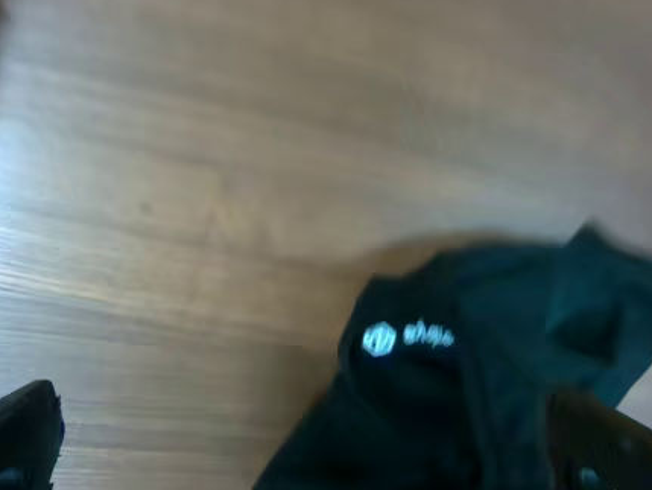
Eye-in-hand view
Is the black garment at column 421, row 399 right of the gripper or left of it? Right.
gripper pushed 9 centimetres where it points... still short of the black garment at column 421, row 399? Reply YES or NO. YES.
